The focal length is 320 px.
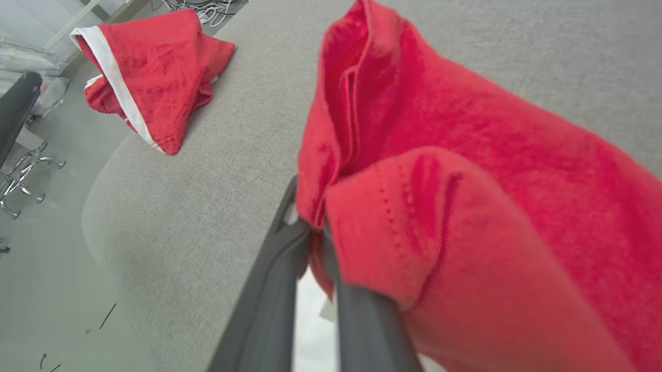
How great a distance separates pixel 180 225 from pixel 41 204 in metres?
2.142

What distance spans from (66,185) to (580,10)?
225.6cm

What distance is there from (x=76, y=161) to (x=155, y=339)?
211.9cm

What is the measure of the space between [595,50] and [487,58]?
59 millimetres

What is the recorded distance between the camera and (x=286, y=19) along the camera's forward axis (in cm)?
39.3

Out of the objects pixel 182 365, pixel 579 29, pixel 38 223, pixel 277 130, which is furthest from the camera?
pixel 38 223

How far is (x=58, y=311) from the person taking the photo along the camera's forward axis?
121.8 cm

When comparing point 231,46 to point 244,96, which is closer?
point 244,96

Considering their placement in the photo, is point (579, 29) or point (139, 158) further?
point (139, 158)

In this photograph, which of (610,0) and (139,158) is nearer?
(610,0)

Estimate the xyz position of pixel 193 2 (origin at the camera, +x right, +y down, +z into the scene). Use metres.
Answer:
(-0.868, -1.159, 1.915)

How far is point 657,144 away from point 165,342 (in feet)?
1.041

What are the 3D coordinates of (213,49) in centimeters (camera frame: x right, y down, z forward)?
(-14.1, -16.4, 37.1)

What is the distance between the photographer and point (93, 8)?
2587 mm

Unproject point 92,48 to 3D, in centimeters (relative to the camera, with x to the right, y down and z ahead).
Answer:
(-25.0, -14.3, 31.4)

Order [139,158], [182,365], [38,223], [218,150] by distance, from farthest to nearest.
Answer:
[38,223], [139,158], [218,150], [182,365]

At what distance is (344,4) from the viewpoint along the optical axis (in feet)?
1.143

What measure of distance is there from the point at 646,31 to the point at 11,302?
7.090ft

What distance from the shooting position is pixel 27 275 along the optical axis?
1461 millimetres

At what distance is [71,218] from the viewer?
1.525 meters

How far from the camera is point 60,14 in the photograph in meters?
2.457

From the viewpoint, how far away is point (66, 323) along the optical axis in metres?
1.153

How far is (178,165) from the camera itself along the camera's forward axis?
1.077 feet
